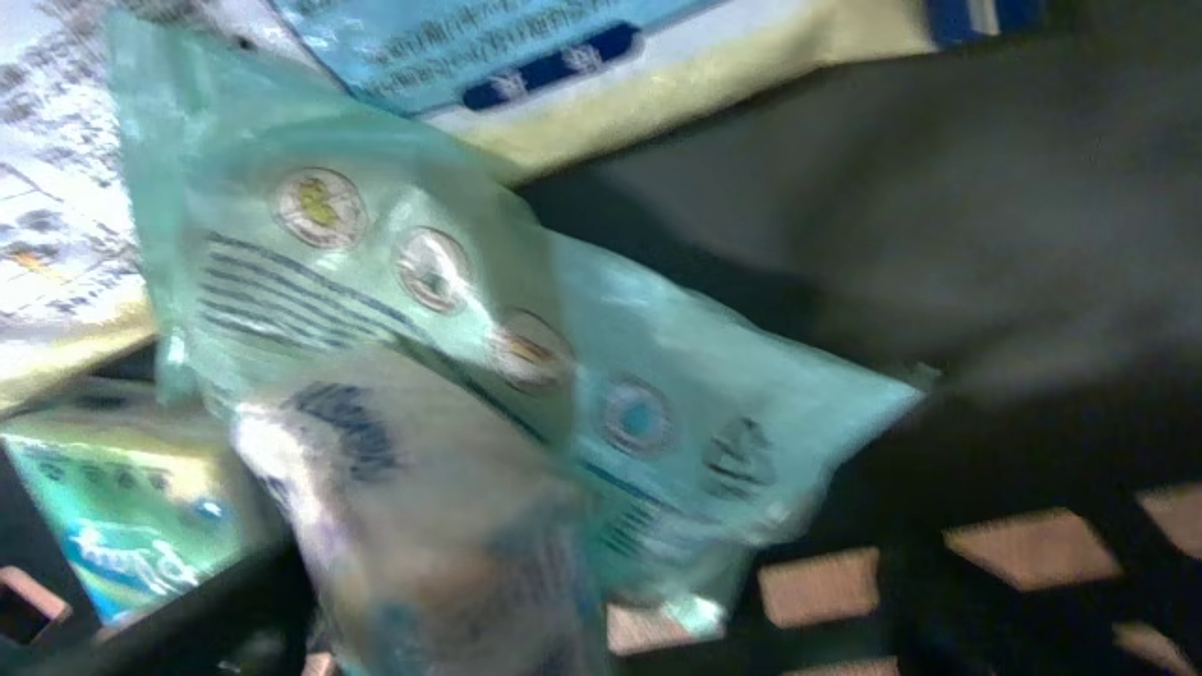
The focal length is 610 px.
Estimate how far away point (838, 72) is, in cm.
9.7
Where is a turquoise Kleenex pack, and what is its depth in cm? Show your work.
Pixel: (335, 231)
Edges: (127, 182), (817, 497)
Size in the image = sqrt((817 - 127)**2 + (497 - 182)**2) = 759 px
Real size ~ 11.8 cm
Distance = focal length * real size / size in the image = 610 * 11.8 / 759 = 9.5 cm
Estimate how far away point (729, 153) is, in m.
0.105
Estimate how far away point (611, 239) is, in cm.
11.6
